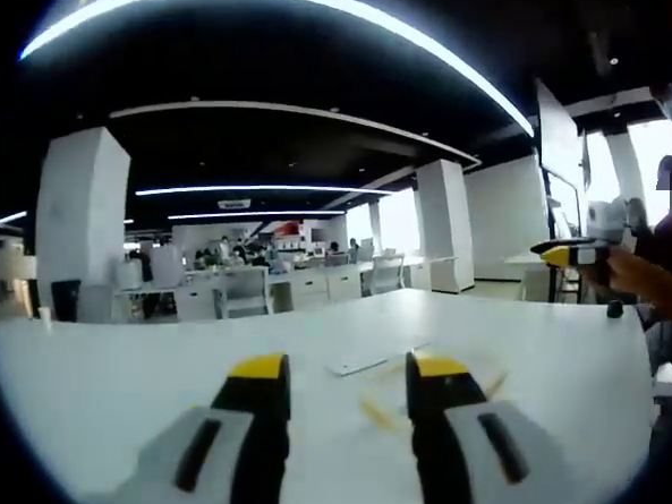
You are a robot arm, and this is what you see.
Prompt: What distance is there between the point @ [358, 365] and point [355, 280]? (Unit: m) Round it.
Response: 2.2

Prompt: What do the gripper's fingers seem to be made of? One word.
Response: Plastic

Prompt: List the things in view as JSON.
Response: ["gripper fingers", "white table", "thin flat white object", "yellowish loop", "second gripper", "hand", "chairs", "desks", "pillars", "ceiling lights", "windows", "people"]

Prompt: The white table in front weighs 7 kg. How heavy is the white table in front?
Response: The white table in front weighs 7 kg.

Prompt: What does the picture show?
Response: A gripper with yellow-tipped fingers is held over a white table in a large open office with a black ceiling and bright strip lights.

